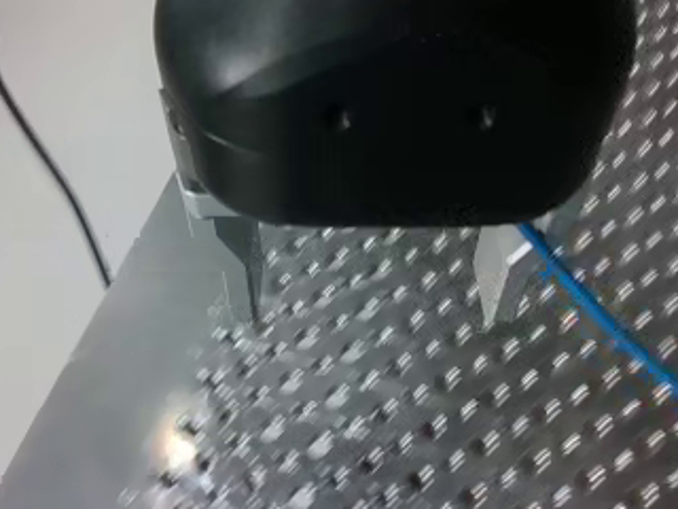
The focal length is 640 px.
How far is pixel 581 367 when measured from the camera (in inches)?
10.45

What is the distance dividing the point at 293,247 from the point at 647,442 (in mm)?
166

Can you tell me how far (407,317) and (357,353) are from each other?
2.8 cm

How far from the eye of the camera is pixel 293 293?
28.4cm

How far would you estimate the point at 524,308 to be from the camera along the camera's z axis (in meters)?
0.278

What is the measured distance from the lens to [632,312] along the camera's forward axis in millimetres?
276

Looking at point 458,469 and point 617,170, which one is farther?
point 617,170

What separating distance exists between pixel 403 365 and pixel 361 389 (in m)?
0.020

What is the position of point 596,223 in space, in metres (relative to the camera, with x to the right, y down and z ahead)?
(0.118, -0.014, 0.298)

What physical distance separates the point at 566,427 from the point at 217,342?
14.6cm

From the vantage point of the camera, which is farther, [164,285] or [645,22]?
[645,22]

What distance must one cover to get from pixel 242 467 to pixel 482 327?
0.375ft

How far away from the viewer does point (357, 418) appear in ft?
0.840

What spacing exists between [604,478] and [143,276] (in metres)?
0.208

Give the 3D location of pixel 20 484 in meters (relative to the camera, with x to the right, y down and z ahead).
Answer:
(-0.123, 0.089, 0.244)

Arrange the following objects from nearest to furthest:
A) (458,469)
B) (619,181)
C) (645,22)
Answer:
(458,469) < (619,181) < (645,22)

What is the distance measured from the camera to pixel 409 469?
0.246 metres

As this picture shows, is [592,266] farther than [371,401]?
Yes

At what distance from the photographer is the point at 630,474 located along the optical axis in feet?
0.804

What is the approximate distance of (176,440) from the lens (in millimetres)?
252

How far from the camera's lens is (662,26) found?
1.180ft

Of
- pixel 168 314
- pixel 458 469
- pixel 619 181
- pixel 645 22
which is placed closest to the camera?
pixel 458 469

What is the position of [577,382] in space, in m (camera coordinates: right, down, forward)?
(0.097, 0.052, 0.262)
